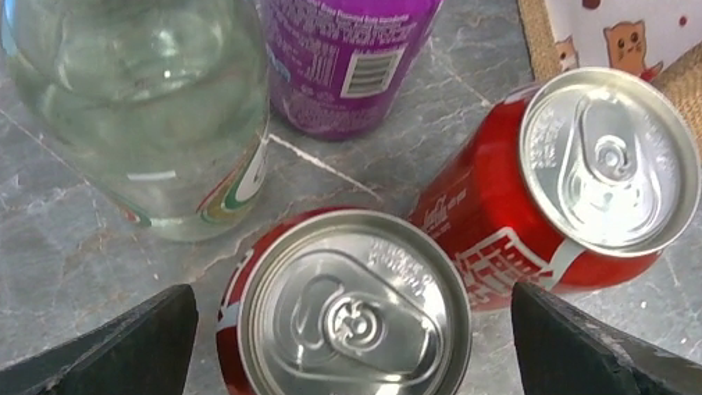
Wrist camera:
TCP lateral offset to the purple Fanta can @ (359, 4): right by 0.003 m
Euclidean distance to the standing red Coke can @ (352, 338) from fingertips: 0.027 m
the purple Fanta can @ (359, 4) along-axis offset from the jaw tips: 0.069 m
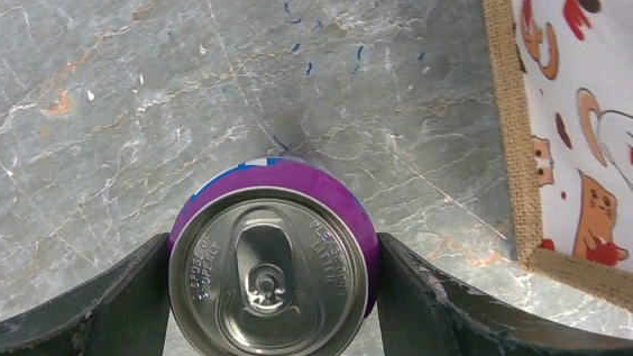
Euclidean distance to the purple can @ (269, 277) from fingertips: 0.034 m
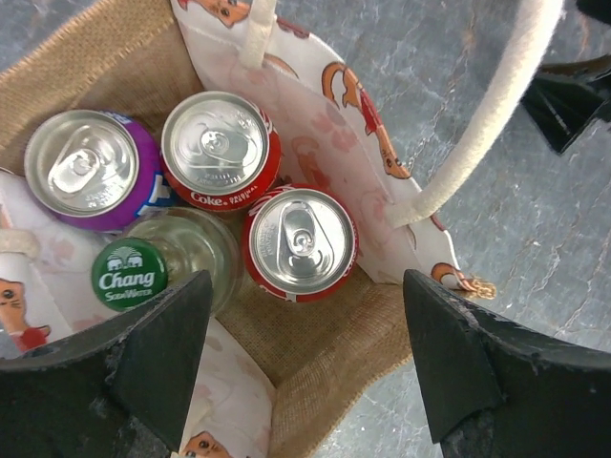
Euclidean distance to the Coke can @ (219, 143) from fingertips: 0.084 m
